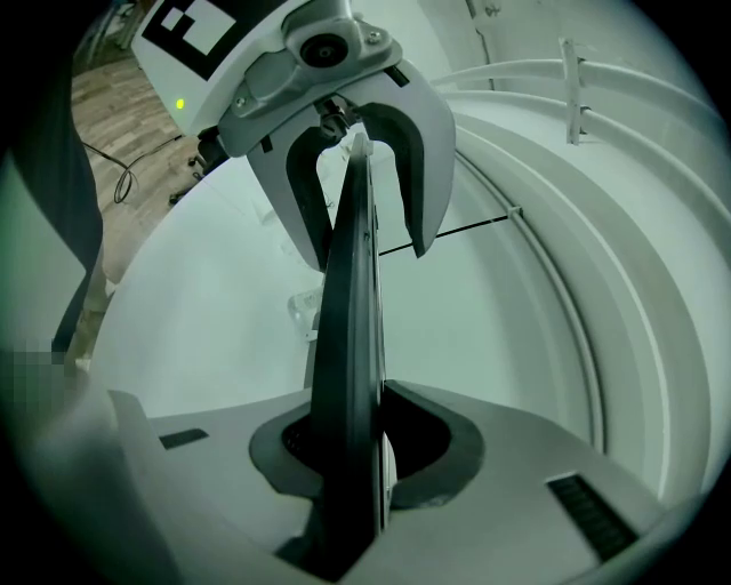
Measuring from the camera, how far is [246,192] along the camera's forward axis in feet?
1.584

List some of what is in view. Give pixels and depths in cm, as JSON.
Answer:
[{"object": "keyboard", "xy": [350, 333], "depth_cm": 6.8}]

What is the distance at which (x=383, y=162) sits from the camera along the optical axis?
1718 mm

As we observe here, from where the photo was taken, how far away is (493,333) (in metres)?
0.589

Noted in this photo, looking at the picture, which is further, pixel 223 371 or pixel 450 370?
pixel 450 370

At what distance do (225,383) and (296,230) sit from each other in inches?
19.55

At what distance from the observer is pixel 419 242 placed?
0.337 feet

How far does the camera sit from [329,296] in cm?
7.8

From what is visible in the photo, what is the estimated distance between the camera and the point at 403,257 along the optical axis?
37.96 inches

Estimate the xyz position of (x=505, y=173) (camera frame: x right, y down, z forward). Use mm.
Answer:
(852, -742, 755)

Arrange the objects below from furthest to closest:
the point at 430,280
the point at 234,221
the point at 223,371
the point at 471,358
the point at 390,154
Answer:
the point at 390,154
the point at 430,280
the point at 471,358
the point at 234,221
the point at 223,371

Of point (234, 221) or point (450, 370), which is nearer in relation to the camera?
point (234, 221)

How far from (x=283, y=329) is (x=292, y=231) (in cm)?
53.5

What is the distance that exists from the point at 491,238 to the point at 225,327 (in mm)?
1179

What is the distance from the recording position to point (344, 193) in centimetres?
11.7

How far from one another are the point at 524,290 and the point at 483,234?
377 mm

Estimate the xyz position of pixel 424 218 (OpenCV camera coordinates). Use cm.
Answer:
(3.4, -4.4, 9.3)

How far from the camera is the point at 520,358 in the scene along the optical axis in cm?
49.6
